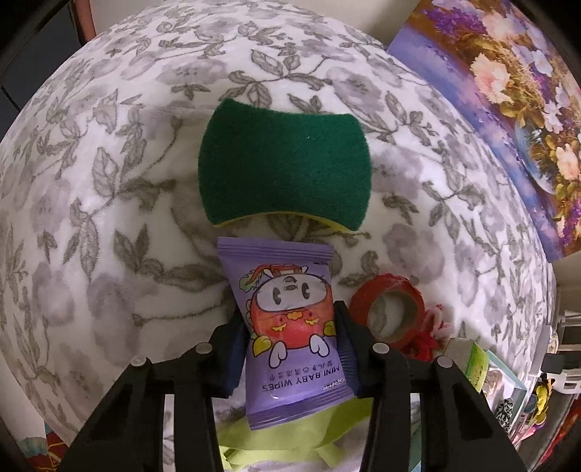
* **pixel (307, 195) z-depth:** 12 cm.
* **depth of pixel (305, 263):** 11 cm.
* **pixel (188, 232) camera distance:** 13 cm.
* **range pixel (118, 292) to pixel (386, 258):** 19 cm.
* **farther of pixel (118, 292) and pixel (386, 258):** Pixel (386, 258).
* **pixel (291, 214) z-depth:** 15 cm.
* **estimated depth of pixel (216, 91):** 15 cm.
